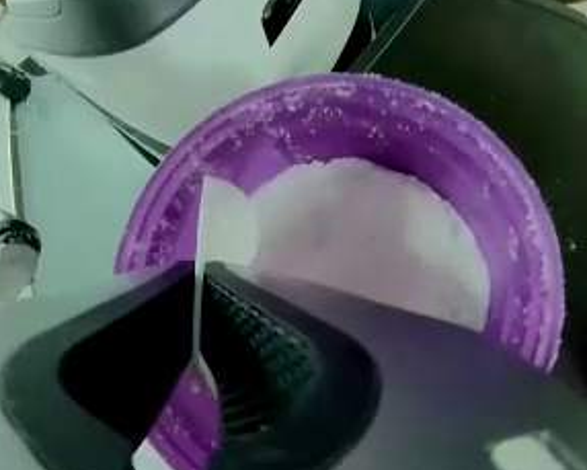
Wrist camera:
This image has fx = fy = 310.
I want to know how far the powder at (358, 224) is from the camera. I need it in cm. Answer in a sentence.
=> In camera coordinates, the powder at (358, 224) has a depth of 19 cm.
Compare the point at (362, 228) with the point at (450, 35): which one is closer to the camera? Answer in a sentence.
=> When the point at (362, 228) and the point at (450, 35) are compared by distance to the camera, the closer is the point at (362, 228).
Locate the purple tub and estimate the distance from the camera (cm).
=> (376, 97), 12 cm
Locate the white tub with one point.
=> I can't answer that: there isn't a white tub in the photo.
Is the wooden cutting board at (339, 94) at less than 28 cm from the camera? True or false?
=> No wooden cutting board in view, so I can't say.
